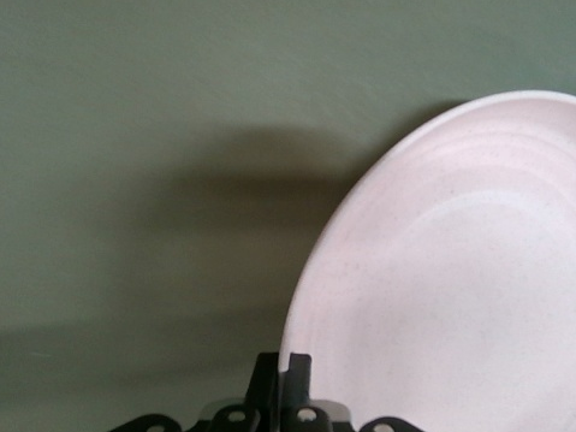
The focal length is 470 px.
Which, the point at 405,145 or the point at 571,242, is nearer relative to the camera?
the point at 405,145

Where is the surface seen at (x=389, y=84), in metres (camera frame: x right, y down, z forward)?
(0.057, -0.074, 0.261)

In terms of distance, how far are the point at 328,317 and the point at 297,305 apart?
15mm

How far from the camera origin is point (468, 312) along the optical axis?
0.576 ft

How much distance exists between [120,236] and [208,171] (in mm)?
50

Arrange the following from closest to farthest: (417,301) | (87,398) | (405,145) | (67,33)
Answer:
(405,145), (417,301), (67,33), (87,398)

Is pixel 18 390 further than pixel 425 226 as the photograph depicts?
Yes

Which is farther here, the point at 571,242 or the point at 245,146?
the point at 245,146

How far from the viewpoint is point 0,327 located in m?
0.204

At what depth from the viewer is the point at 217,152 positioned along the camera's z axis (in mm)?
229

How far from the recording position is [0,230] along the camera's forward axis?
0.651 ft

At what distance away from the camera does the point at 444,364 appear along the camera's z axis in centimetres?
17.7

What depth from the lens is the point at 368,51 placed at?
0.829ft

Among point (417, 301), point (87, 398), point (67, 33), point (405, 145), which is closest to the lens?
point (405, 145)

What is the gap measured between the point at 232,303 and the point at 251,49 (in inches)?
5.02

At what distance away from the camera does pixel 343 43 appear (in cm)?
24.6

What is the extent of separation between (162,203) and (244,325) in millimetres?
78

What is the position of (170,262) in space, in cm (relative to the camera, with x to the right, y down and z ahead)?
(-5.7, 2.3, 22.8)

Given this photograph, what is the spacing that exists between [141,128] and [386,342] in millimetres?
141

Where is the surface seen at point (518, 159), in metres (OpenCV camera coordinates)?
(0.081, -0.020, 0.158)

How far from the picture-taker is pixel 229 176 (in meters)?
0.233

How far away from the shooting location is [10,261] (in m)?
0.202
